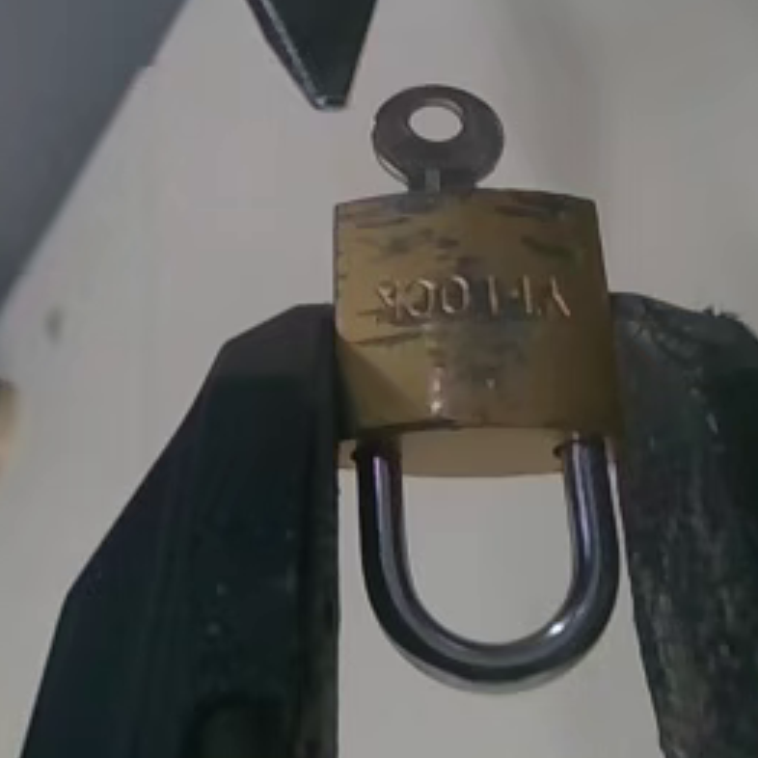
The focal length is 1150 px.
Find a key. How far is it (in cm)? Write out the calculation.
Location: (438, 143)
Opposite edges: (371, 138), (501, 138)
Size in the image = 501 - 371 = 130 px
True size: about 1.3 cm
Depth = focal length * true size / size in the image = 1150 * 1.3 / 130 = 11.5 cm
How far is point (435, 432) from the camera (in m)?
0.090
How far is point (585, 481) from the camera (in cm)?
9.4
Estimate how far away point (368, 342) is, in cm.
9.4
